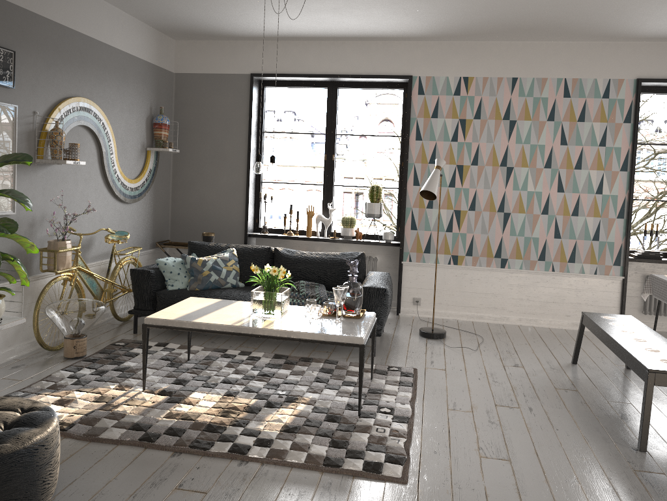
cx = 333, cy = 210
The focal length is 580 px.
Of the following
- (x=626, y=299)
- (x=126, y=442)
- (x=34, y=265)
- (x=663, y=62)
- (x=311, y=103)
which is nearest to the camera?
(x=126, y=442)

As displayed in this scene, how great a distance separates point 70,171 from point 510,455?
4.05 meters

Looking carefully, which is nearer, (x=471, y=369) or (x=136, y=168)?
(x=471, y=369)

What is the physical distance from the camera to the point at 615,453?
3.23 meters

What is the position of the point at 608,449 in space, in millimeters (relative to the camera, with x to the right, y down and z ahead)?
(1554, 1349, 3262)

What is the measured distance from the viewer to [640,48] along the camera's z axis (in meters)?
5.87

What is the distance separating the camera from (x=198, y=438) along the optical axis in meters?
3.13

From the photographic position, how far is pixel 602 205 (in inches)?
236

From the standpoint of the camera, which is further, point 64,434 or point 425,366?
point 425,366

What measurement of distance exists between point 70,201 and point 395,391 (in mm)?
3156

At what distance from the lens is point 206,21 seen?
5.83m

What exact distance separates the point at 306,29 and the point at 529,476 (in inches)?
182

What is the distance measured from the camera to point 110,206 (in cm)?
557

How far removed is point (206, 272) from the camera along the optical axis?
5236 mm

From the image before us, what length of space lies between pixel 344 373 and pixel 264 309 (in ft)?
2.93

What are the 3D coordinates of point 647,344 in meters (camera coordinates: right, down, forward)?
(2.08, 0.89, 3.83)

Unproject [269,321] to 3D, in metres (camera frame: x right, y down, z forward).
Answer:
(-0.42, 0.72, 3.78)

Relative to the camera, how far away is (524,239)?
20.2 feet

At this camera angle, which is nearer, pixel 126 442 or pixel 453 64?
pixel 126 442

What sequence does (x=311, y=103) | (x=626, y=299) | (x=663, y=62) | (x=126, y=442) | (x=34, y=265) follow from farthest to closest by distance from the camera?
(x=311, y=103), (x=626, y=299), (x=663, y=62), (x=34, y=265), (x=126, y=442)

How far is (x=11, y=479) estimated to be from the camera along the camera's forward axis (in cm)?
225

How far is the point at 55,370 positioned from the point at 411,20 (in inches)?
167

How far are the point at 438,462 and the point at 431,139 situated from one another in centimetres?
389
